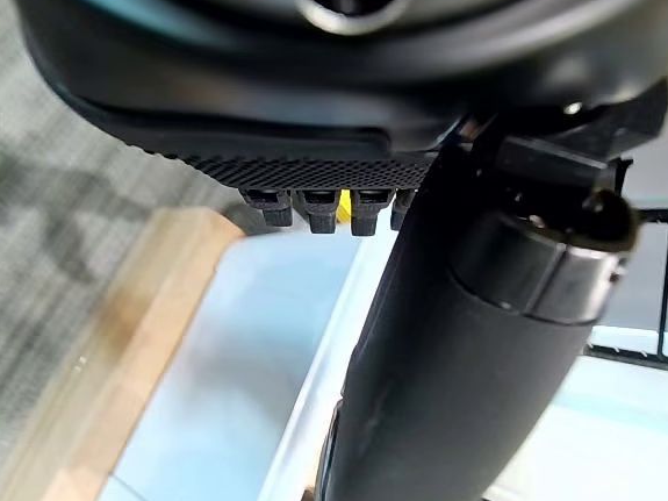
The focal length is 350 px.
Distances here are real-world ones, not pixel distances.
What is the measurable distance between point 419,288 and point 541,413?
3.3cm

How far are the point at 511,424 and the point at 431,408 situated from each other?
15 mm

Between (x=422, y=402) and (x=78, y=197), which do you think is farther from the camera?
(x=78, y=197)

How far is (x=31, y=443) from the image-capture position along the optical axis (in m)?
0.52

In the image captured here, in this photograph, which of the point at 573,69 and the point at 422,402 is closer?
the point at 573,69

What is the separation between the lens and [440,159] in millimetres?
60

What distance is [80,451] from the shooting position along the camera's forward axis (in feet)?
1.56

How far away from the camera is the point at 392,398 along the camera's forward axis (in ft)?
0.22

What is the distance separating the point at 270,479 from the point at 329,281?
190 millimetres

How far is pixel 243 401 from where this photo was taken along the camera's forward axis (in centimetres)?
37.7

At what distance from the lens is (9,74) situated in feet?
1.66

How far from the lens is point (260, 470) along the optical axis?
0.32m

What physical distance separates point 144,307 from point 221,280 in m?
0.12

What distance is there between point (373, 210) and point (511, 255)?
9.2cm

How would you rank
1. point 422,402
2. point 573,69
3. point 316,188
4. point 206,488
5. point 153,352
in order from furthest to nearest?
point 153,352
point 206,488
point 316,188
point 422,402
point 573,69

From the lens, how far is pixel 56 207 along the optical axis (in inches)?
21.74

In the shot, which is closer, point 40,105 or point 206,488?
point 206,488

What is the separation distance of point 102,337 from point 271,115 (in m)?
0.62

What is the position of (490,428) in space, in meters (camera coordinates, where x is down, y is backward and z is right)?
(0.032, -0.062, 0.028)

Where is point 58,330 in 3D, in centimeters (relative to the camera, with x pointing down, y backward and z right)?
(12.5, -56.4, -42.8)

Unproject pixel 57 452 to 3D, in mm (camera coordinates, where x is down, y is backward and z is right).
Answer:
(272, -480, -371)

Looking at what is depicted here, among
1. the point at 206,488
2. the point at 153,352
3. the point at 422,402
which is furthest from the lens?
the point at 153,352

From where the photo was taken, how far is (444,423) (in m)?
0.06
